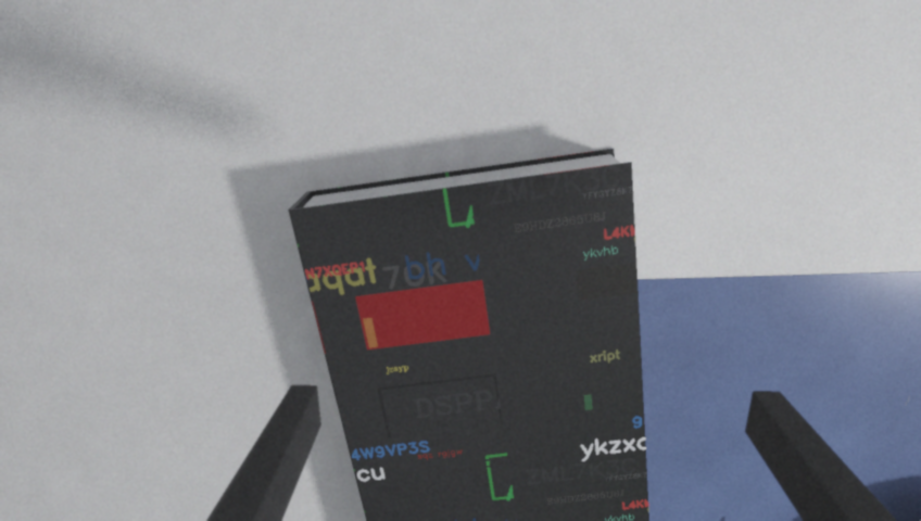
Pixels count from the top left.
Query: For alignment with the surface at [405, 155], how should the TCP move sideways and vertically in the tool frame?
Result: Left by 3.9 cm and up by 2.6 cm
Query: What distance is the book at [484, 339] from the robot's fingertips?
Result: 10.3 cm
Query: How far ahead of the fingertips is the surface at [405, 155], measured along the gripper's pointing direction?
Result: 12.3 cm
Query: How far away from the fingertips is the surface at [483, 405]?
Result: 11.5 cm
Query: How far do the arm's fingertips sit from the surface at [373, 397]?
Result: 12.4 cm
